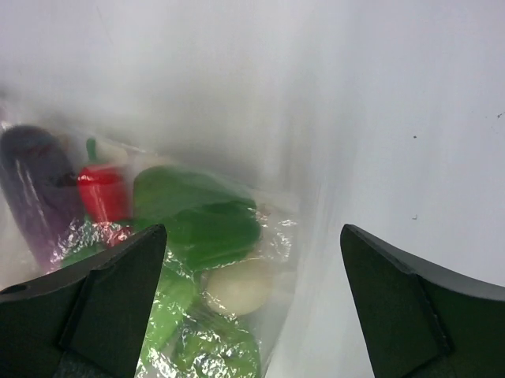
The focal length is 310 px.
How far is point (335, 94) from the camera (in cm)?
26.4
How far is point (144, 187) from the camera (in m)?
0.212
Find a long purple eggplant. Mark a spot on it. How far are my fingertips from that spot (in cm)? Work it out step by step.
Where the fingertips would meet: pixel (252, 232), depth: about 14.9 cm
Long purple eggplant: pixel (37, 176), depth: about 21.0 cm
Ahead = object depth - fingertip depth = 21.0 - 14.9 = 6.1 cm
Right of the fingertips: about -14.8 cm
Down from the fingertips: about -3.0 cm
Total distance = sqrt(ahead^2 + right^2 + down^2) = sqrt(6.1^2 + (-14.8)^2 + (-3.0)^2) = 16.3 cm
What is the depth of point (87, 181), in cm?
22.5
